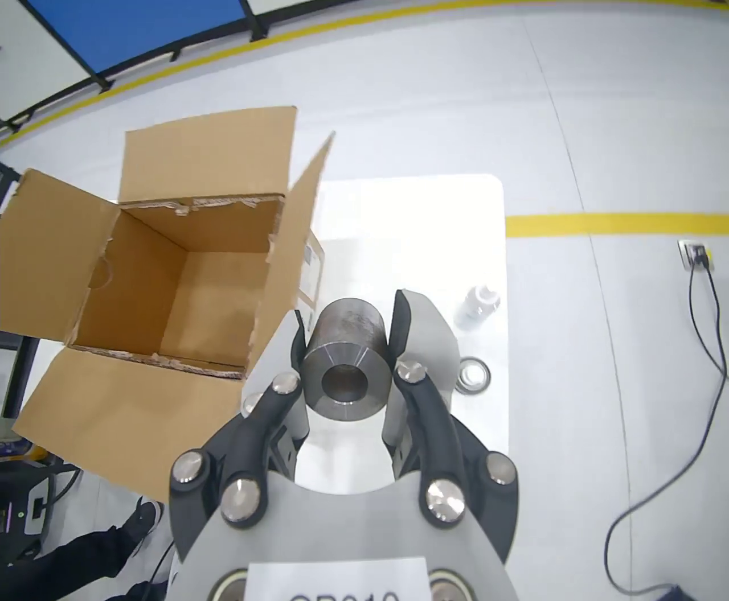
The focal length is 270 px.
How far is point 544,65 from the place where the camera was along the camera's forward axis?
124.6cm

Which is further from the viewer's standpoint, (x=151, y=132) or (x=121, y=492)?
(x=121, y=492)

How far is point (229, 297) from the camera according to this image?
0.501 metres

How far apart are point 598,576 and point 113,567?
4.743 feet

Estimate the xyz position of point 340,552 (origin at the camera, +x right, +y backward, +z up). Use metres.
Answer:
(-0.003, -0.047, -0.044)

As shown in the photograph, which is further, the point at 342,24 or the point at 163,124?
the point at 342,24

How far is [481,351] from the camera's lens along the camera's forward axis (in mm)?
390

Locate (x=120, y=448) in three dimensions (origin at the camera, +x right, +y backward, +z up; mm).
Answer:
(-236, -265, -147)

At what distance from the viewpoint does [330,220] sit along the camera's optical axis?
509 mm

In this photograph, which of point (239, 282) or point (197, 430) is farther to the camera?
point (239, 282)

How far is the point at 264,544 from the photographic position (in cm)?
4.9

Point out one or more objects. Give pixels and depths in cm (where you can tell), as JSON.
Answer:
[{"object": "steel cylinder", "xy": [345, 363]}, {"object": "white bottle", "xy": [478, 305], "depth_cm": 31.8}, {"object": "metal ring", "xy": [473, 375]}]

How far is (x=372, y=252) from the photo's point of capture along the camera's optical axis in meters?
0.472

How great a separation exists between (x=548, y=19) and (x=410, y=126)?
3.762 ft

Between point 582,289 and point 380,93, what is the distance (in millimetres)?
1295

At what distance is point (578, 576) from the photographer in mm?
682

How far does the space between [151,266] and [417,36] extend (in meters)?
1.905

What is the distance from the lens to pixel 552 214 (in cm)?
97.2
